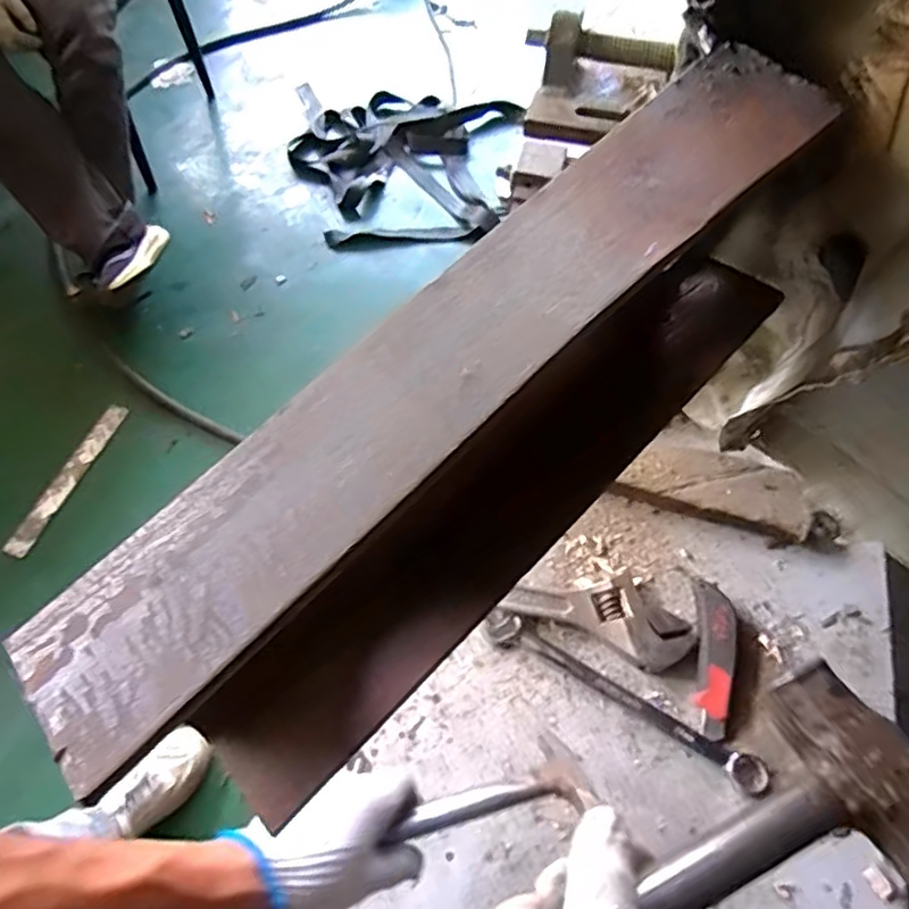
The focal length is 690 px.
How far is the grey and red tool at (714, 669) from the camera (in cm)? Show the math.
Opposite edges: (713, 585), (715, 741)
Real size across the line of sight ≈ 15.3 cm
Size in the image = √((715 - 713)² + (741 - 585)²) = 156 px
Distance = focal length × real size / size in the image = 690 × 15.3 / 156 = 67.7 cm
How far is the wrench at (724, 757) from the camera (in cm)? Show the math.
Opposite edges: (487, 616), (769, 785)
Real size across the line of sight ≈ 31.4 cm
Size in the image = √((769 - 487)² + (785 - 616)²) = 329 px
Distance = focal length × real size / size in the image = 690 × 31.4 / 329 = 65.9 cm
